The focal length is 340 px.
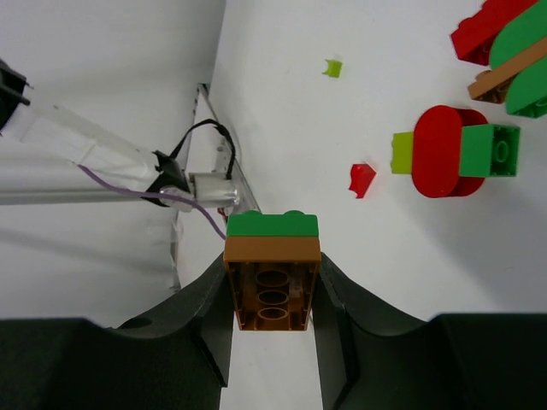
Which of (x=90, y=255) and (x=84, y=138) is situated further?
(x=90, y=255)

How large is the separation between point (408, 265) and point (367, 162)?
0.347 feet

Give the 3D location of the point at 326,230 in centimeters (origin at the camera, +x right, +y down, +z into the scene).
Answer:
(5.5, 2.5, 39.5)

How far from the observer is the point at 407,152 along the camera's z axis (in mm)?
252

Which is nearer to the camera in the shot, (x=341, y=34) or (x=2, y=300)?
(x=341, y=34)

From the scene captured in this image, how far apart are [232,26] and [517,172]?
1.875 feet

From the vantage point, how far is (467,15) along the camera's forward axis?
0.24 metres

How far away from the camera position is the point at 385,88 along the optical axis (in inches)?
12.08

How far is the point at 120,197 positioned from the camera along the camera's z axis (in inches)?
37.41

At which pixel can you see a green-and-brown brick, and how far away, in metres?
(272, 248), 0.111 metres

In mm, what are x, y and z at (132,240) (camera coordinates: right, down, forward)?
(-497, 105, 1127)

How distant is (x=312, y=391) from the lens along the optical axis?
429mm

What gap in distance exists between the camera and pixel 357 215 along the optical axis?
34.7 cm

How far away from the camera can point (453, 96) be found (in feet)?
0.81

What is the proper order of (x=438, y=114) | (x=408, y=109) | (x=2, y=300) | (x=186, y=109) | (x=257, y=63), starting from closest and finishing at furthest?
(x=438, y=114) < (x=408, y=109) < (x=257, y=63) < (x=186, y=109) < (x=2, y=300)

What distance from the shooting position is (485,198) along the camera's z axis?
23.1 cm

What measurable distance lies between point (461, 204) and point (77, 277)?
1.25m

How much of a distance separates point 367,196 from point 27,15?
2.336 ft
